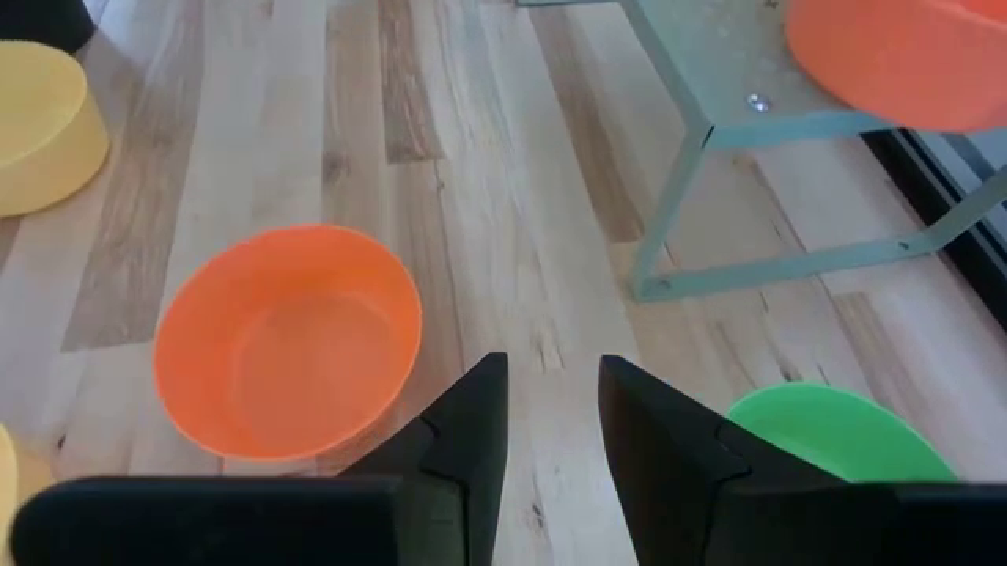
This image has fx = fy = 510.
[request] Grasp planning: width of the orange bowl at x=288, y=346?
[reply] 11.8 centimetres
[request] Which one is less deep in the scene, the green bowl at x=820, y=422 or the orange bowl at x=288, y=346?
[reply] the green bowl
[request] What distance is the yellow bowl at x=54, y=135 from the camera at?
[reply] 28.5 centimetres
